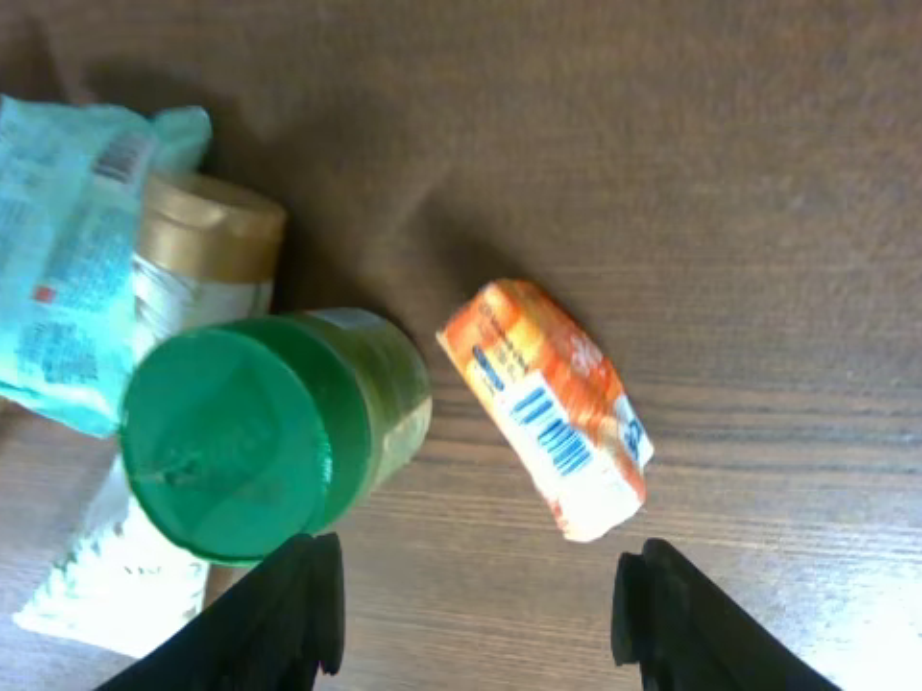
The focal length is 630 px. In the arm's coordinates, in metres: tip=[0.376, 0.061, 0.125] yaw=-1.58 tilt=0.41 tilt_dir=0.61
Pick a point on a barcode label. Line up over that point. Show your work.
Barcode label: pixel (531, 405)
Spot straight below the gripper: (545, 442)
Error right in the image: about -0.004 m
Error up in the image: about 0.010 m
Image right, in the arm's axes = (cos(yaw), sin(yaw)) = (cos(-1.58), sin(-1.58)) = (-0.009, -1.000)
Image up, in the arm's axes = (-sin(yaw), cos(yaw)) = (1.000, -0.009)
Move = error right * image right + error up * image up = -0.004 * (-0.009, -1.000) + 0.010 * (1.000, -0.009) = (0.010, 0.004) m
Target = tip + move = (0.376, 0.061) + (0.010, 0.004) = (0.386, 0.065) m
Length of the move = sqrt(0.010^2 + 0.004^2) = 0.011 m
Lined up already (within 0.02 m)? 0.011 < 0.02, so yes
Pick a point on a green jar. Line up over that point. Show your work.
Green jar: pixel (275, 421)
Spot straight below the gripper: (545, 442)
Error right in the image: about -0.066 m
Error up in the image: about 0.008 m
Image right, in the arm's axes = (cos(yaw), sin(yaw)) = (cos(-1.58), sin(-1.58)) = (-0.009, -1.000)
Image up, in the arm's axes = (-sin(yaw), cos(yaw)) = (1.000, -0.009)
Move = error right * image right + error up * image up = -0.066 * (-0.009, -1.000) + 0.008 * (1.000, -0.009) = (0.009, 0.066) m
Target = tip + move = (0.376, 0.061) + (0.009, 0.066) = (0.385, 0.127) m
Length of the move = sqrt(0.009^2 + 0.066^2) = 0.067 m
Lined up already (within 0.02 m)? 0.067 >= 0.02, so no
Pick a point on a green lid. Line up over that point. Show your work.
Green lid: pixel (223, 440)
Spot straight below the gripper: (545, 442)
Error right in the image: about -0.082 m
Error up in the image: about 0.002 m
Image right, in the arm's axes = (cos(yaw), sin(yaw)) = (cos(-1.58), sin(-1.58)) = (-0.009, -1.000)
Image up, in the arm's axes = (-sin(yaw), cos(yaw)) = (1.000, -0.009)
Move = error right * image right + error up * image up = -0.082 * (-0.009, -1.000) + 0.002 * (1.000, -0.009) = (0.003, 0.082) m
Target = tip + move = (0.376, 0.061) + (0.003, 0.082) = (0.379, 0.143) m
Length of the move = sqrt(0.003^2 + 0.082^2) = 0.082 m
Lined up already (within 0.02 m)? 0.082 >= 0.02, so no
